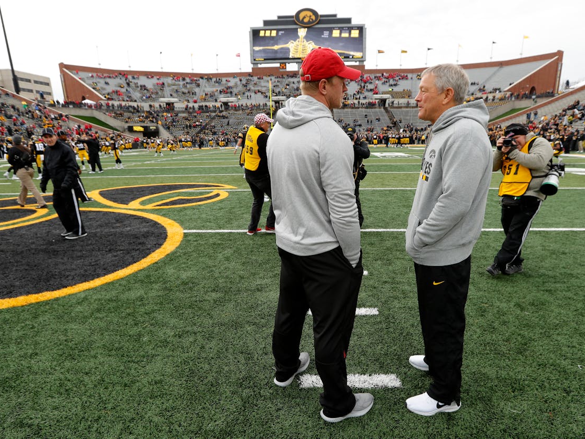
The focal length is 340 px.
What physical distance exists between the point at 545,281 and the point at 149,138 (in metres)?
53.0

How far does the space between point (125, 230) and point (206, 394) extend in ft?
15.7

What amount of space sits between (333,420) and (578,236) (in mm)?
5577

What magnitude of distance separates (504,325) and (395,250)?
213 cm

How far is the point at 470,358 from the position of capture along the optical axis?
2585 mm

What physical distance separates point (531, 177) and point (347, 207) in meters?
3.05

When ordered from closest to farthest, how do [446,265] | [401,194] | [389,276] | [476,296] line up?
[446,265] → [476,296] → [389,276] → [401,194]

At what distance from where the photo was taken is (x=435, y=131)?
1937 mm

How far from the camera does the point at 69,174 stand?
19.2ft

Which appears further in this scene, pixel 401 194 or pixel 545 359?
pixel 401 194

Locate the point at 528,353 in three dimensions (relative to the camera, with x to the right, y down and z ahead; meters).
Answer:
(1.89, 1.07, 2.57)

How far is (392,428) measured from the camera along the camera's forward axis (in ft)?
6.67

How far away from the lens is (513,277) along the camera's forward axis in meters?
3.92

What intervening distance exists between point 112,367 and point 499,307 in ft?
11.5

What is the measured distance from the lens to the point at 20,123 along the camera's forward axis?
128 ft

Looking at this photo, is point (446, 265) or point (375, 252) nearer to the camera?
point (446, 265)

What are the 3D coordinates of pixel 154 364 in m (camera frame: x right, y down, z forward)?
(-1.05, 1.11, 2.73)

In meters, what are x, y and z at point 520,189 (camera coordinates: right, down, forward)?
(2.57, -0.34, 3.63)

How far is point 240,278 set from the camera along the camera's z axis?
14.0ft

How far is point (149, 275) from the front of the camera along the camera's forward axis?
14.5 ft

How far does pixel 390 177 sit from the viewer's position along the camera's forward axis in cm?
1256

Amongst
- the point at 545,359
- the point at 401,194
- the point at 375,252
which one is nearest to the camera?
the point at 545,359

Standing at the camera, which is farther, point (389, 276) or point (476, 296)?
point (389, 276)
